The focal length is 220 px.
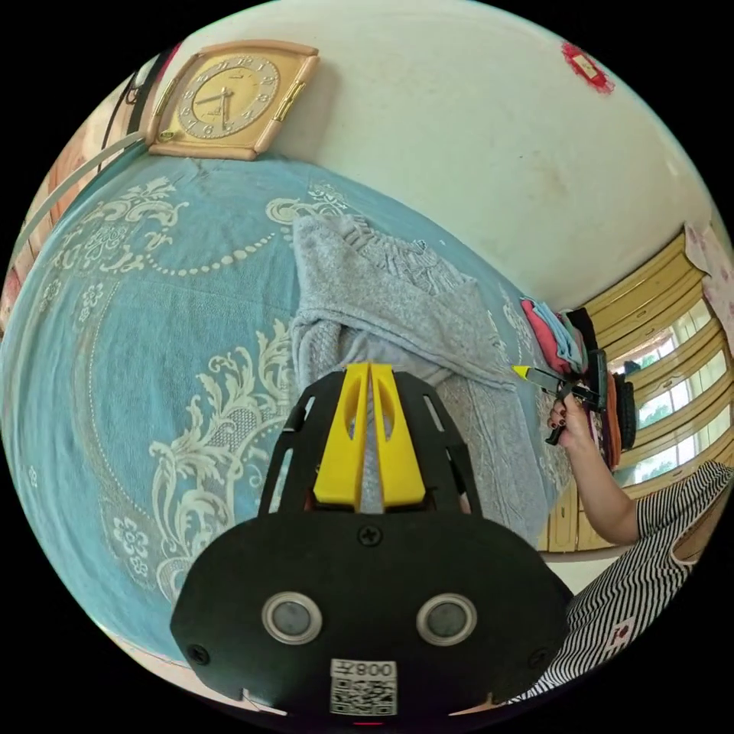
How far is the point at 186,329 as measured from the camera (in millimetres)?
253

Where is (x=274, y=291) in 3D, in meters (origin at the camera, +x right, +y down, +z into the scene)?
(-0.175, -0.152, 0.356)

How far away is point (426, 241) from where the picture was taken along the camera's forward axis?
0.761 metres

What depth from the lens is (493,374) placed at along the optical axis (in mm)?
603

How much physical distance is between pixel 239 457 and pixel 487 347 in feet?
2.334

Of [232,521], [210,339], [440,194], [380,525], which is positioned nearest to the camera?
[380,525]

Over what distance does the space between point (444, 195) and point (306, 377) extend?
113.9 centimetres

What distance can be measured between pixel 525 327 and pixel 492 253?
541 millimetres

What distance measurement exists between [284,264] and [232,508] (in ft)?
1.415

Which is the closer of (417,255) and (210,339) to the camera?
(210,339)

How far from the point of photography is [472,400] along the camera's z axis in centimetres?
50.9

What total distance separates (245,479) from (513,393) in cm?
77.7

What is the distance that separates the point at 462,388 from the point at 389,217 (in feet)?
2.245

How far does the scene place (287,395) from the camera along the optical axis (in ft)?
0.999

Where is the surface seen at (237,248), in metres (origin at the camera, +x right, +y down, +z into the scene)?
(-0.269, -0.255, 0.344)

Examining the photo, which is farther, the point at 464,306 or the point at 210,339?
the point at 464,306

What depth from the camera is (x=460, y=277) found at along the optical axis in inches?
29.28

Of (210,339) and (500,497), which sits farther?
(500,497)

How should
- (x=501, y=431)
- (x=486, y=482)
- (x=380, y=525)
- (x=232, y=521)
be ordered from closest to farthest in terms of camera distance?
(x=380, y=525), (x=232, y=521), (x=486, y=482), (x=501, y=431)

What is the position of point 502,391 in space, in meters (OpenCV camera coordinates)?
(0.426, 0.054, 0.608)

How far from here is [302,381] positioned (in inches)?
11.94

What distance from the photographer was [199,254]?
0.296 meters

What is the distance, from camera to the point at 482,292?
0.876 meters
